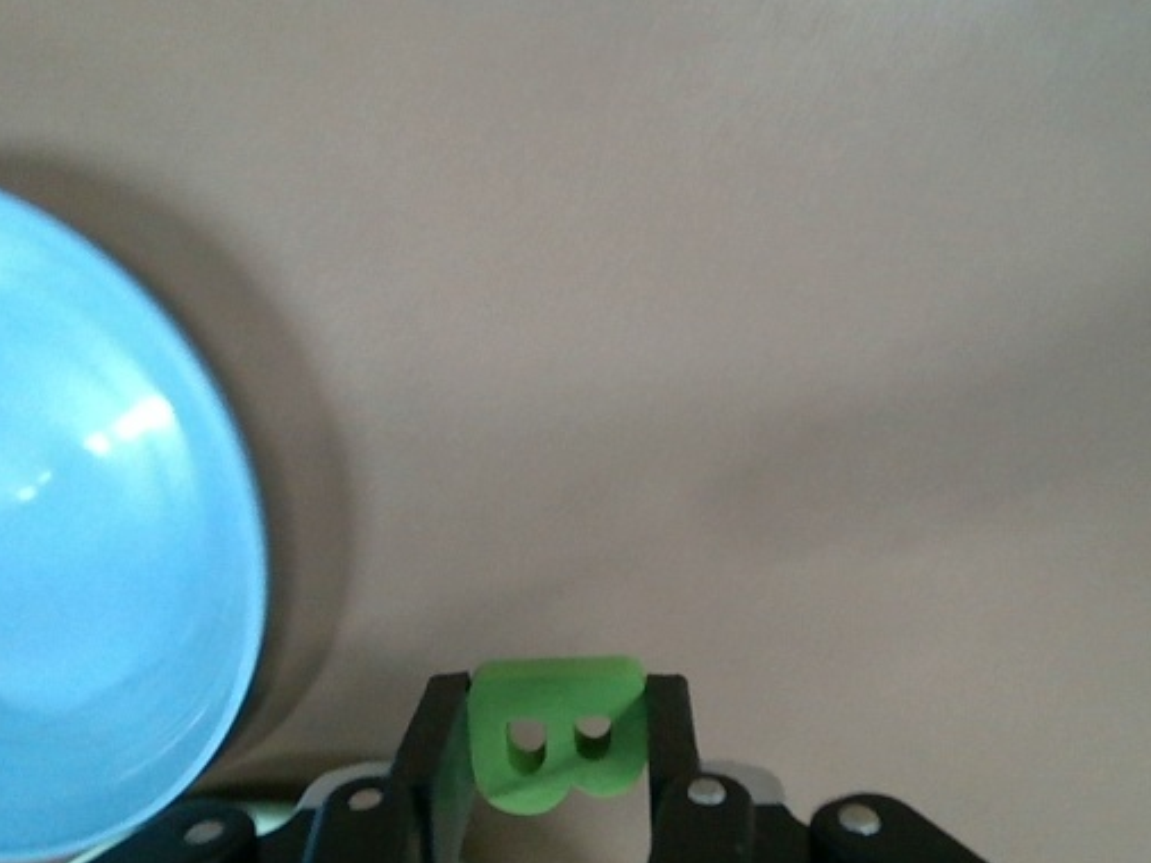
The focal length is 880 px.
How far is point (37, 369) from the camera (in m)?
0.24
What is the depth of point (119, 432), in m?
0.25
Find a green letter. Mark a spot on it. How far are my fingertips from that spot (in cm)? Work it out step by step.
Where the fingertips would meet: at (557, 718), depth ≈ 16.4 cm
Green letter: at (552, 730), depth ≈ 14.8 cm
Forward = object depth − fingertip depth = 14.8 − 16.4 = -1.6 cm
Right of the fingertips ≈ 0.0 cm
Down from the fingertips ≈ -0.4 cm
Straight-line distance = √(forward² + right² + down²) = √((-1.6)² + 0.0² + (-0.4)²) = 1.6 cm
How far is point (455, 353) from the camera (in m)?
0.24
